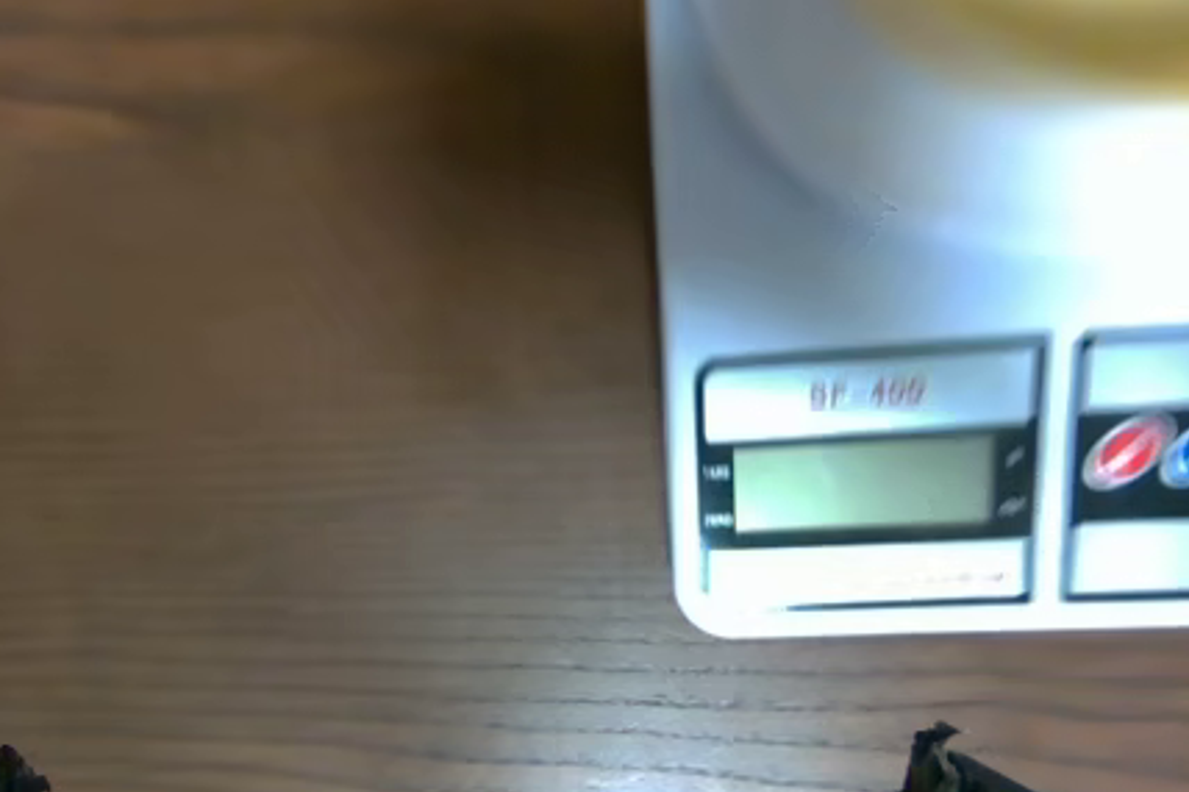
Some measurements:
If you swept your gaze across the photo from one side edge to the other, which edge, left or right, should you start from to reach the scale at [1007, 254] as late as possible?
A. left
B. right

A.

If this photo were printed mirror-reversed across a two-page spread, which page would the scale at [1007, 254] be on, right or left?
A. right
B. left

B.

